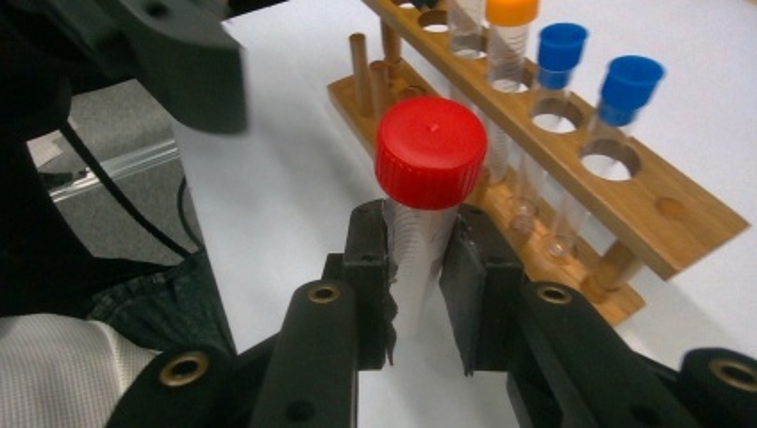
Tell me how wide the red cap seen at (432, 134) is. (Unit: cm)
1.5 cm.
Estimate how far from the lens the red cap seen at (432, 134) is. (Unit: cm)
5.7 cm.
Say the depth of the orange cap seen at (507, 18). (Unit: cm)
15.1 cm.
